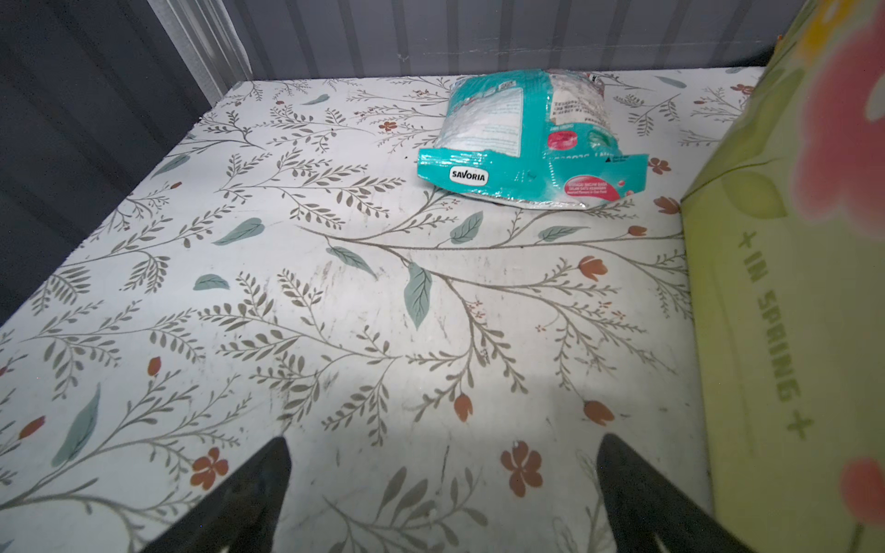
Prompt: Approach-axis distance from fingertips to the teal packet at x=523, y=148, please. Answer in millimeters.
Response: About 145 millimeters.

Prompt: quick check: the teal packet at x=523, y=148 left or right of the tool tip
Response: The answer is right.

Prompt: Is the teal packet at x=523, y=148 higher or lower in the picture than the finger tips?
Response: In the picture, the teal packet at x=523, y=148 appears higher than the finger tips.

